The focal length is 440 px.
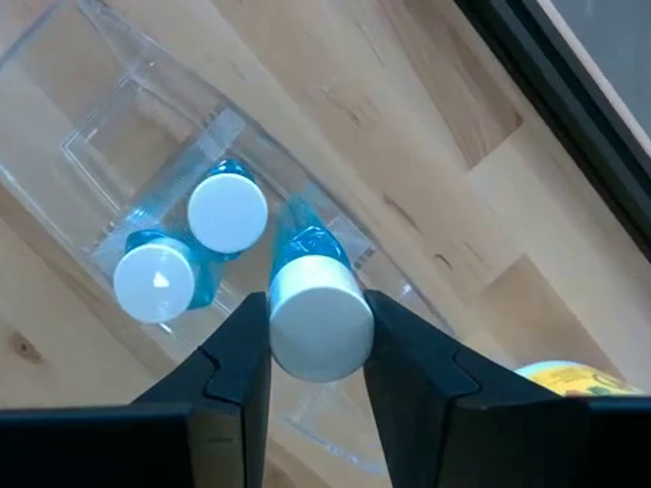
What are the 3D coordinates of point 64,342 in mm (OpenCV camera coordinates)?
(-124, 47, 197)

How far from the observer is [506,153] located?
0.781 feet

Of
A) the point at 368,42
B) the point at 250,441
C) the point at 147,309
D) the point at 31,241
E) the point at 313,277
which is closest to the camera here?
the point at 250,441

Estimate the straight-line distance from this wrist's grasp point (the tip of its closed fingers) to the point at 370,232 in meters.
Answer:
0.12

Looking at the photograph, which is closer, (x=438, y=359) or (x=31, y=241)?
(x=438, y=359)

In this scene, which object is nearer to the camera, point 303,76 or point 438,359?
point 438,359

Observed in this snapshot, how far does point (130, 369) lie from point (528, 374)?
20.1 centimetres

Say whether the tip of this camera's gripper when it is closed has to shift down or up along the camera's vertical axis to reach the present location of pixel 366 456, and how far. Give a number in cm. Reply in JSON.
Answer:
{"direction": "down", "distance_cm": 9.7}

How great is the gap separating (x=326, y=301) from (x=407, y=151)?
15.5cm

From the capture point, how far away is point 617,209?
0.25 meters

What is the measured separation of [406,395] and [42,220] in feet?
0.62

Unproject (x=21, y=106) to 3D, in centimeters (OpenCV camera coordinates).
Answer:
(-13.8, -6.2, 18.4)

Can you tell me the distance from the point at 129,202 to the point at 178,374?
0.512 ft

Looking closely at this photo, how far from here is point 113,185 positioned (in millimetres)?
196

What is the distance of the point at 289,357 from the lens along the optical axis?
0.287ft

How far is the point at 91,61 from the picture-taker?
0.619ft

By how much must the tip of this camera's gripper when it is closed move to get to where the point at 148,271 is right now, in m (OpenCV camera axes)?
(-0.048, -0.010, 0.006)

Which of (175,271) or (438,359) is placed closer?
(438,359)

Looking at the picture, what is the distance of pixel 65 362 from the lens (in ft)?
0.65

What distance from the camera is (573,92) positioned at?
23.4 cm

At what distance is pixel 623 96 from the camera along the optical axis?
235mm

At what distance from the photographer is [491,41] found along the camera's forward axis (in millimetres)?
228

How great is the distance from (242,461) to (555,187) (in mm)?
238

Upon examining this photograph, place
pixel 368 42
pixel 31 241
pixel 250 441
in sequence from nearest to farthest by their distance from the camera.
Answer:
pixel 250 441, pixel 31 241, pixel 368 42

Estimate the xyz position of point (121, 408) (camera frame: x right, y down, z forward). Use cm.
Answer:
(-1.7, 1.4, 3.4)

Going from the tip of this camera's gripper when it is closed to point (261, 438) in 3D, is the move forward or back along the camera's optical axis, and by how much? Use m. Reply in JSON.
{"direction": "back", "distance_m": 0.029}

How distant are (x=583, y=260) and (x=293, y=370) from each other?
226 mm
